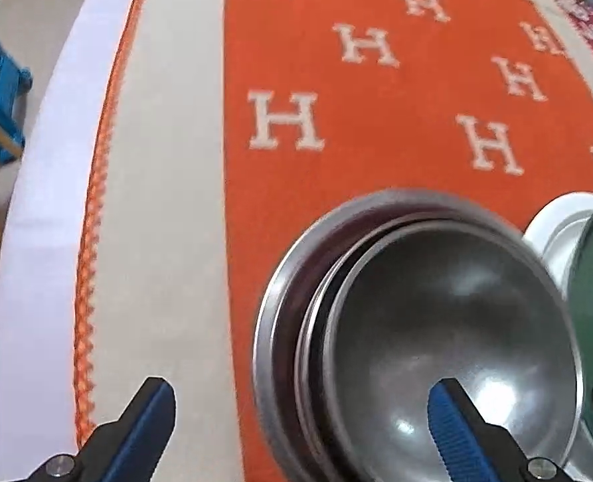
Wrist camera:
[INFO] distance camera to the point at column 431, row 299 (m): 0.154
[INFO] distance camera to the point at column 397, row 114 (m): 0.263
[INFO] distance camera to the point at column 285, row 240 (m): 0.214
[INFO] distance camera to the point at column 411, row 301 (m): 0.151
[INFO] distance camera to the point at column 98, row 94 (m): 0.239
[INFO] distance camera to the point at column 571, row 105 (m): 0.314
